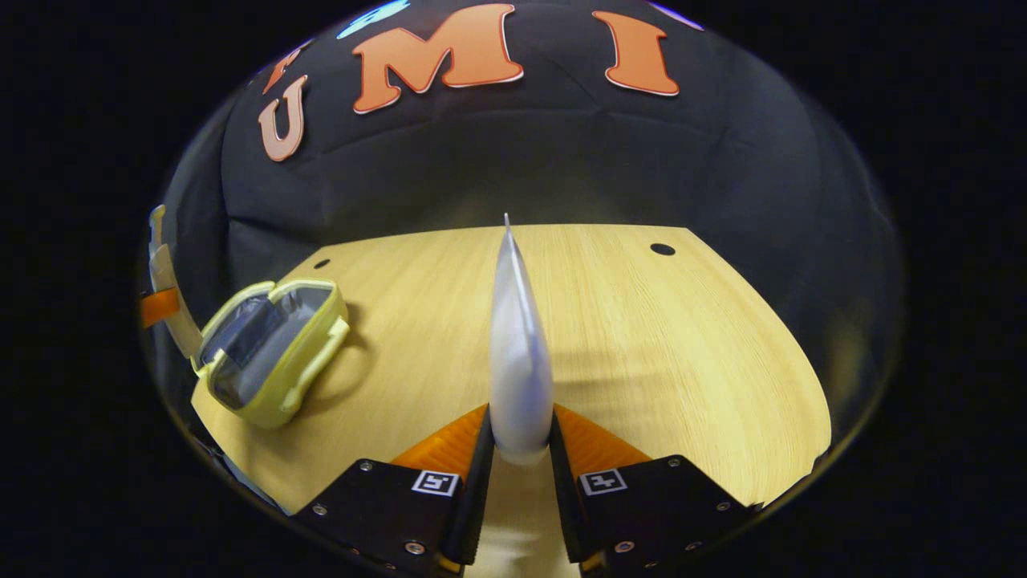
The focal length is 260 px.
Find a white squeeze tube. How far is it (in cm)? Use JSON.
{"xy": [518, 354], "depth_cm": 10.0}
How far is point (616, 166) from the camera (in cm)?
45.6
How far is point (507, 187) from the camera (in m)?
0.522
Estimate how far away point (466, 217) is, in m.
0.591
